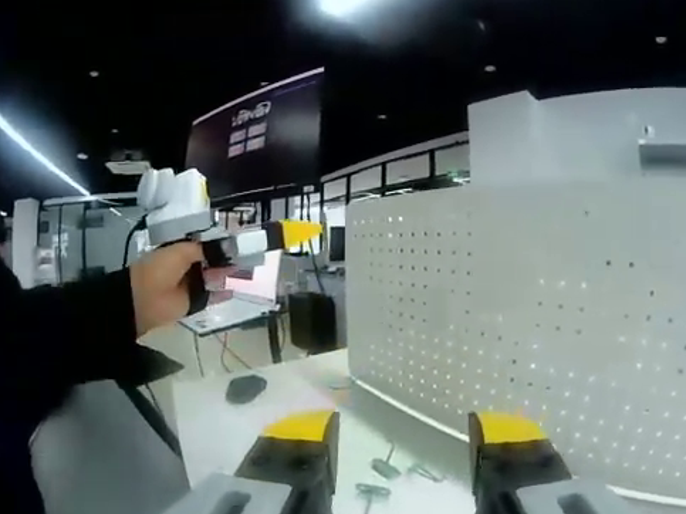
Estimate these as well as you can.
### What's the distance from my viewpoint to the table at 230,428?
42.3 cm

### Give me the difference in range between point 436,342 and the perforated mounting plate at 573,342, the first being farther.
17.1 cm

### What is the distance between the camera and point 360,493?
28.1 cm

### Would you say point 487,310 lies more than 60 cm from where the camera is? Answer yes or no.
no

